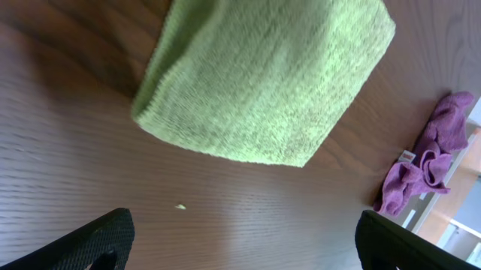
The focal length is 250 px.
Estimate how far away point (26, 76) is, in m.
0.103
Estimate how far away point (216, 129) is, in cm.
14.1
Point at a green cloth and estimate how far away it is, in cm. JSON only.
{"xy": [261, 66], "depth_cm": 13.6}
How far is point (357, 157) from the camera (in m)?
0.341
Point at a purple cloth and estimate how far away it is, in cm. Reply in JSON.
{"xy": [413, 179], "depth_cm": 45.9}
